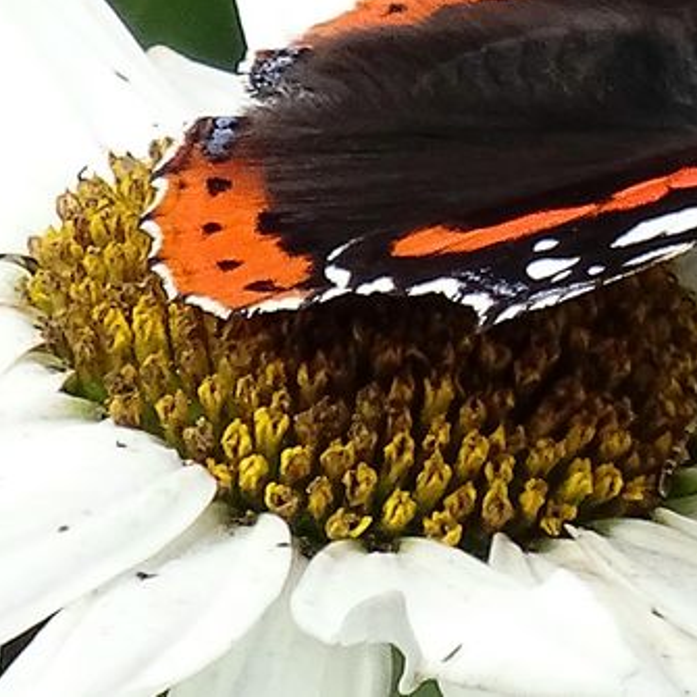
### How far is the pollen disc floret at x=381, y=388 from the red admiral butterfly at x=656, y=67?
1.9 centimetres.

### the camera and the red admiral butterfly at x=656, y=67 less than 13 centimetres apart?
No.

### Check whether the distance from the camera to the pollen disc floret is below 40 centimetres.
Yes.

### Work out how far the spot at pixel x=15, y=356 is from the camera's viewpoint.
16.2 centimetres.

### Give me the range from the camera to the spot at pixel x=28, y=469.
15.3 centimetres.

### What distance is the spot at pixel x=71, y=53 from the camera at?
17.4 centimetres.

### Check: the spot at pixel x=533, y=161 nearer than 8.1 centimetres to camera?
No.

